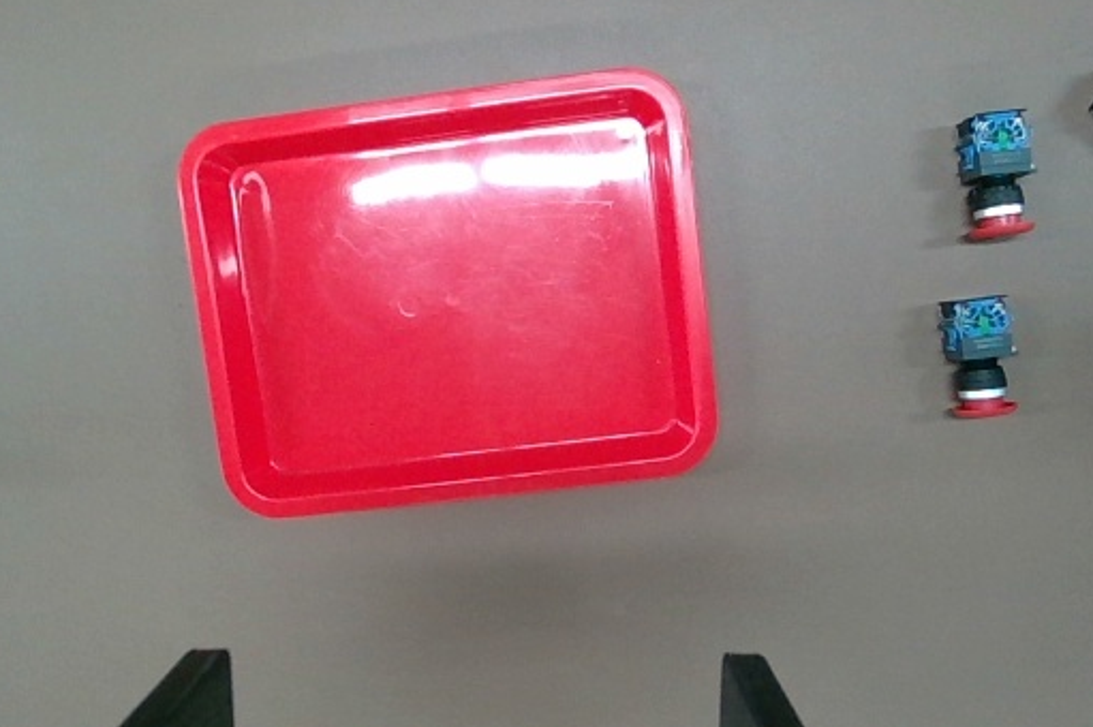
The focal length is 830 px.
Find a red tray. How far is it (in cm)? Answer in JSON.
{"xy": [450, 285], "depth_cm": 56.7}
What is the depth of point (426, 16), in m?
0.553
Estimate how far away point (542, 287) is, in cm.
56.5
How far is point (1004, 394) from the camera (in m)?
0.532
